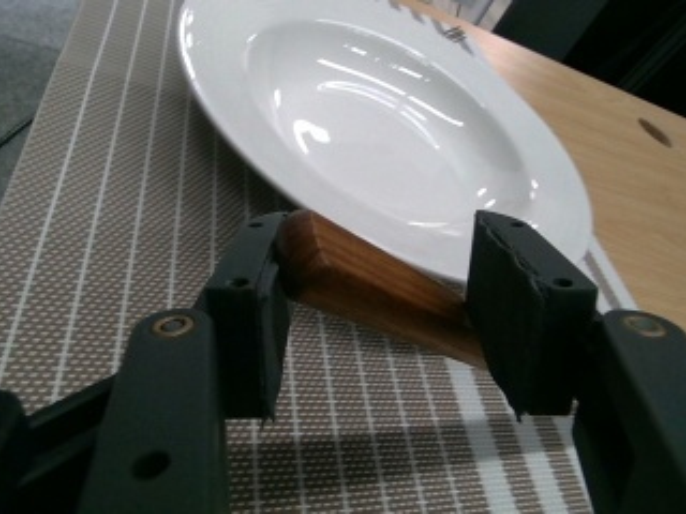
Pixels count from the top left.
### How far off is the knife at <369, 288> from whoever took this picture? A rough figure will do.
9 cm

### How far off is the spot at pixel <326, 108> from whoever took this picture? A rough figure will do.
24 cm

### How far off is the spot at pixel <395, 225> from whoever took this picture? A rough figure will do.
17 cm

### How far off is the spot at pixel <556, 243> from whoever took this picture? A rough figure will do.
20 cm

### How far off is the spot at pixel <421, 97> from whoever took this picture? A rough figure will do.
28 cm

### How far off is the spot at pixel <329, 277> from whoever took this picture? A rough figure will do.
9 cm

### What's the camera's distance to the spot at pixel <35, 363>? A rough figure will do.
12 cm

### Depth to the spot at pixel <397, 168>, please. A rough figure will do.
24 cm

